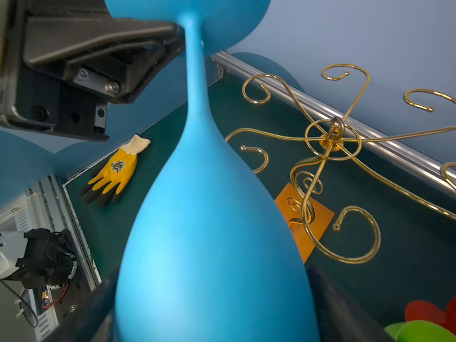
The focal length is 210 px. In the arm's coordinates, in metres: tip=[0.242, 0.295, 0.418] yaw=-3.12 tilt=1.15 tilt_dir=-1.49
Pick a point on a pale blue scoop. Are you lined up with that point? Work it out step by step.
Pale blue scoop: at (214, 296)
Where the gripper would land, going straight down: (211, 280)
Gap right in the image ~ 0.006 m
Gap up in the image ~ -0.010 m
Image right, in the arm's axes = (cos(yaw), sin(yaw)) = (cos(-3.12), sin(-3.12)) = (-1.000, -0.022)
Image up, in the arm's axes = (-sin(yaw), cos(yaw)) = (0.022, -1.000)
Move = gap right * image right + gap up * image up = 0.006 * (-1.000, -0.022) + (-0.010) * (0.022, -1.000) = (-0.006, 0.010) m
Target = tip + move = (0.242, 0.295) + (-0.006, 0.010) = (0.236, 0.305) m
Length of the move = sqrt((-0.006)**2 + 0.010**2) = 0.012 m
Lined up (within 0.02 m)? 0.012 < 0.02, so yes
